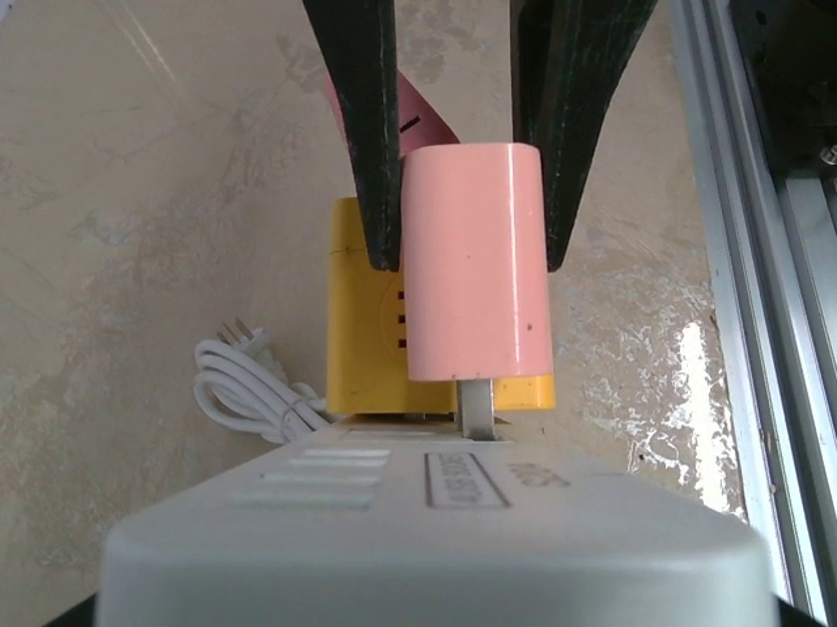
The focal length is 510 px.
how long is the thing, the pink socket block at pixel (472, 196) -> 4.1 cm
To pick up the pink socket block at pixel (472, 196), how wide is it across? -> 2.5 cm
